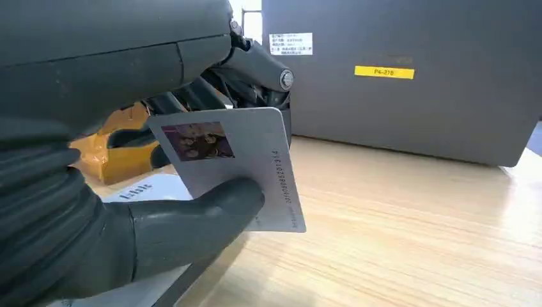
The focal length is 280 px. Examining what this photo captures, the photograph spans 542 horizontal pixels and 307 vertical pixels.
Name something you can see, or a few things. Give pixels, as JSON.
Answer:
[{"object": "card", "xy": [240, 166]}]

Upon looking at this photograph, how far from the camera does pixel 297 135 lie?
0.465 meters
